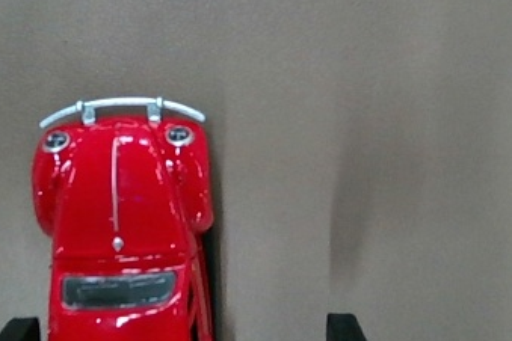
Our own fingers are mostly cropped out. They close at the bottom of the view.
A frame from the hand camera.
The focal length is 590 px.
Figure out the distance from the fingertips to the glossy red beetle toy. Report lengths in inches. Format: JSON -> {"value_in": 2.2}
